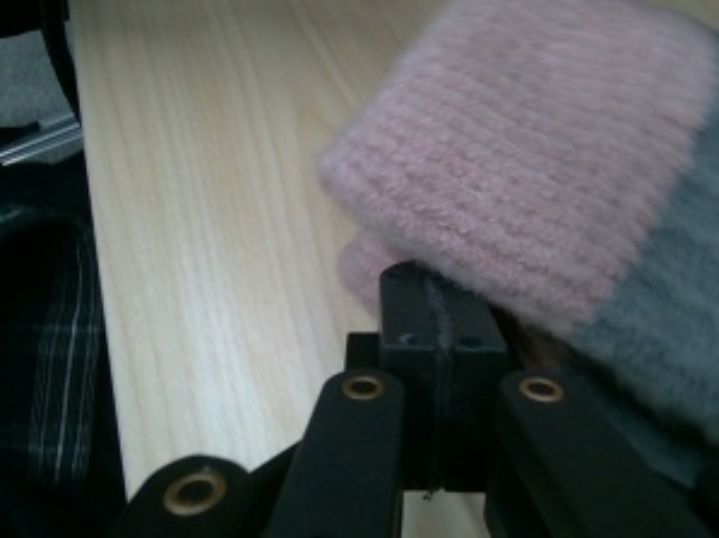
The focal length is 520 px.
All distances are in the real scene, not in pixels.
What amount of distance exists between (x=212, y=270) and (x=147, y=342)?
0.024 m

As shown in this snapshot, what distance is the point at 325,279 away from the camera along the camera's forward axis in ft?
0.430

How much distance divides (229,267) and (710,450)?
0.361 feet

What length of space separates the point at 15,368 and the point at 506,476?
18.1 centimetres

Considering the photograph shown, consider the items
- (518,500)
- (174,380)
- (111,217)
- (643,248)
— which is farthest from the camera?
(111,217)

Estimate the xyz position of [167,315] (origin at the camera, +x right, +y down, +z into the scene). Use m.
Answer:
(-0.050, 0.012, 0.135)

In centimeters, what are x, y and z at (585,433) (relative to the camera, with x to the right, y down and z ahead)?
(2.7, 2.0, 6.1)

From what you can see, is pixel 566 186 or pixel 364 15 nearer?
pixel 566 186

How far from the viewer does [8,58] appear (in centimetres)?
118.5

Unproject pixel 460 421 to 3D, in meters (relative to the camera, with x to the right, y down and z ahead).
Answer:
(0.015, 0.023, 0.078)

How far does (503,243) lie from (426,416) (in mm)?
33

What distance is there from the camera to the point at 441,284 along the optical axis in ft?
0.316

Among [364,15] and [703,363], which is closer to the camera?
[703,363]

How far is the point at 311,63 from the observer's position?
6.55 inches

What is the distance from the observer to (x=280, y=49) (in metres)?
0.173

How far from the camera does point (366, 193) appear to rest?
9.9 cm

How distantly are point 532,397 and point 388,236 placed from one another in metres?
0.042

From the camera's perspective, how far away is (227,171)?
0.153 m

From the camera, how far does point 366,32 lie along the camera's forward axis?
0.168 metres

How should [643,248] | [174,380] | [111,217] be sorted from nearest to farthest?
[643,248] < [174,380] < [111,217]

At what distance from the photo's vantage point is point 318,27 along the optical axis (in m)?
0.174

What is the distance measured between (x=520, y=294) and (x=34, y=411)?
0.575 feet

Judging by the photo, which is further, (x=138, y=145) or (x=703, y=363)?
(x=138, y=145)
